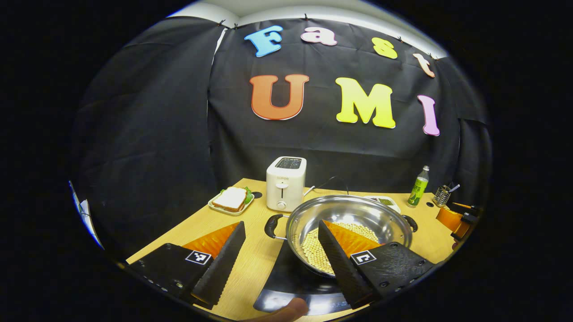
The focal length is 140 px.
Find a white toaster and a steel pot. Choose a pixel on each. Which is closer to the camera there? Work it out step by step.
White toaster: pixel (287, 169), depth ≈ 44.0 cm
Steel pot: pixel (337, 208), depth ≈ 34.3 cm
Depths: 34.3 < 44.0
Closer to the camera: steel pot
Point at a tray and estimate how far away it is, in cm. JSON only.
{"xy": [233, 213], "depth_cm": 39.2}
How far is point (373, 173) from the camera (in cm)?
65.0
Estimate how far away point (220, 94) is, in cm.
64.7
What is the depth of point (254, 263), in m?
0.226
